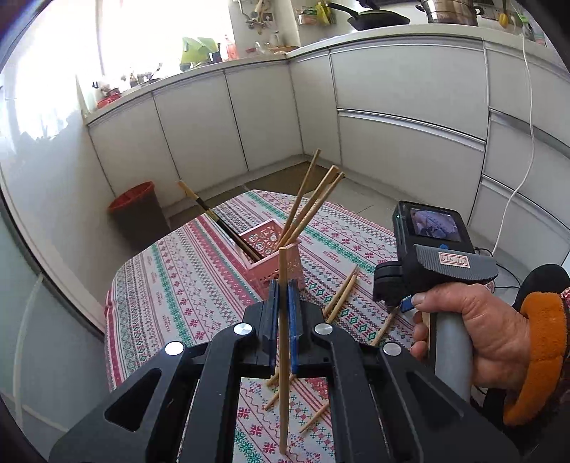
If you measured straight from point (141, 156) to point (301, 164) with a ruler, what would you get?
approximately 102.4 cm
distance from camera to point (148, 259)?
approximately 47.6 cm
Say which is more distant from the camera: point (301, 164) or point (312, 206).
point (301, 164)
